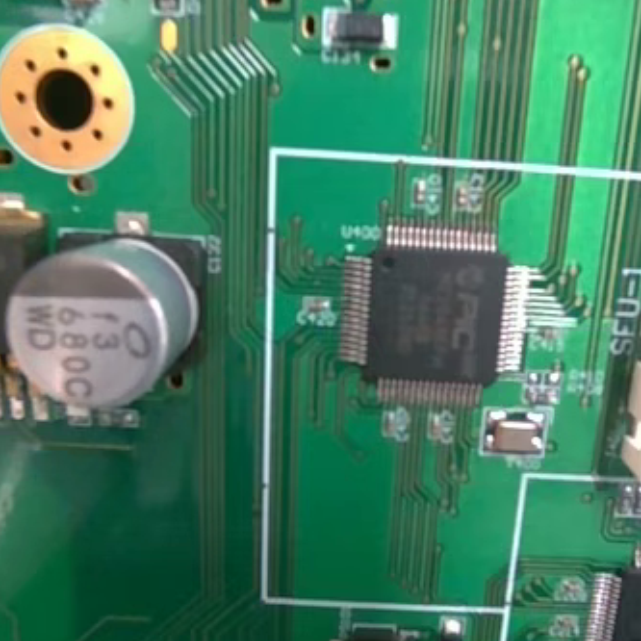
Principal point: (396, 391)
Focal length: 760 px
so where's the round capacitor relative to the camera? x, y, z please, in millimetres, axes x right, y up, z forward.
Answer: (-18, 4, 46)
